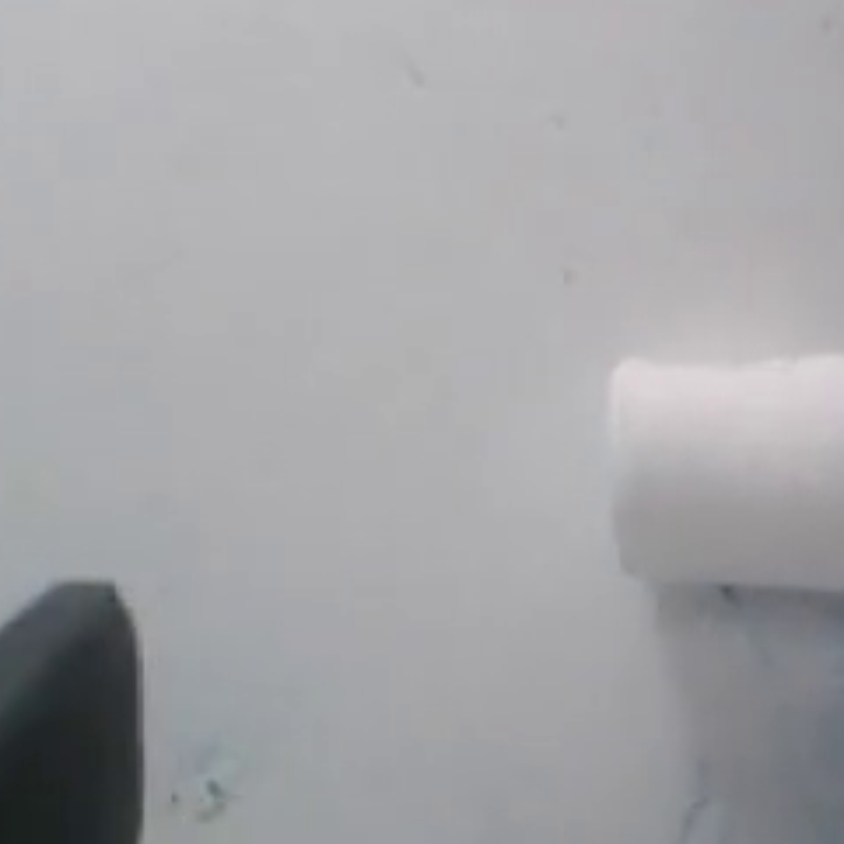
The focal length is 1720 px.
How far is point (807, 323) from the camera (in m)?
0.17
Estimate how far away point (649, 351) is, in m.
0.17
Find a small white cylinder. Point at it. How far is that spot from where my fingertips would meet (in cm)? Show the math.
Where the fingertips would meet: at (553, 734), depth ≈ 12.0 cm
Small white cylinder: at (754, 471), depth ≈ 15.4 cm
Ahead = object depth − fingertip depth = 15.4 − 12.0 = 3.4 cm
Right of the fingertips ≈ 1.8 cm
Down from the fingertips ≈ -1.4 cm
Straight-line distance = √(ahead² + right² + down²) = √(3.4² + 1.8² + (-1.4)²) = 4.1 cm
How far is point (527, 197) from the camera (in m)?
0.18
